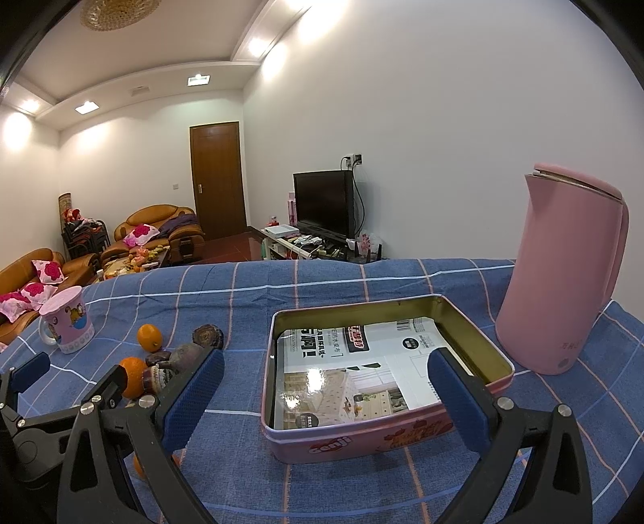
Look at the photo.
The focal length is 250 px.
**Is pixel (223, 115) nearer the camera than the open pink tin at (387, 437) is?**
No.

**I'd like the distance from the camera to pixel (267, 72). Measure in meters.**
2.40

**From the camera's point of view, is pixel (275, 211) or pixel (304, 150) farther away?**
pixel (275, 211)

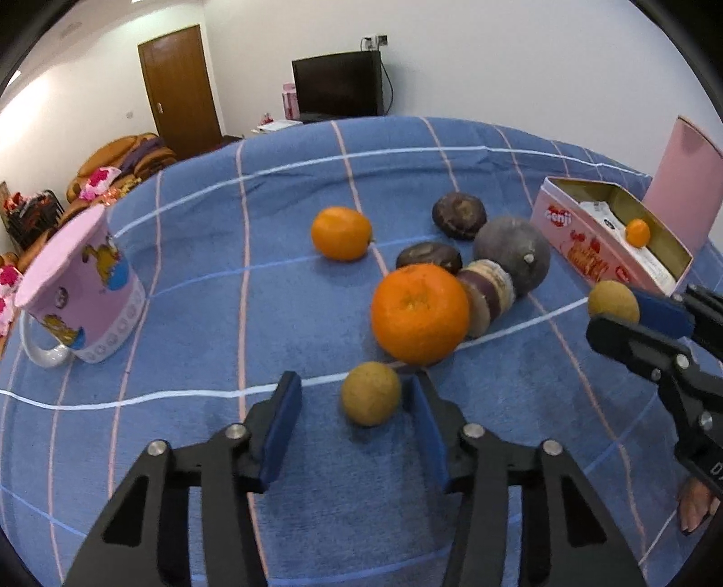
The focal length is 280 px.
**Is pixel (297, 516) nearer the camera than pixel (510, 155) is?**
Yes.

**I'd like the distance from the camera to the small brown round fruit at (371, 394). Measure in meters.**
0.10

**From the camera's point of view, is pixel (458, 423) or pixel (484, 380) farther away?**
pixel (484, 380)

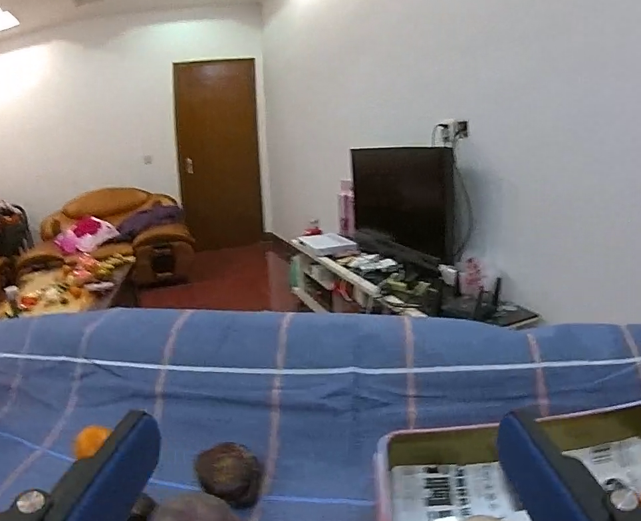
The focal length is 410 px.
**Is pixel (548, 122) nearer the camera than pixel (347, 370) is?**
No.

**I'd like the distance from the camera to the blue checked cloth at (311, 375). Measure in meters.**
0.26

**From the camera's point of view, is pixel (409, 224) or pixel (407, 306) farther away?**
pixel (409, 224)

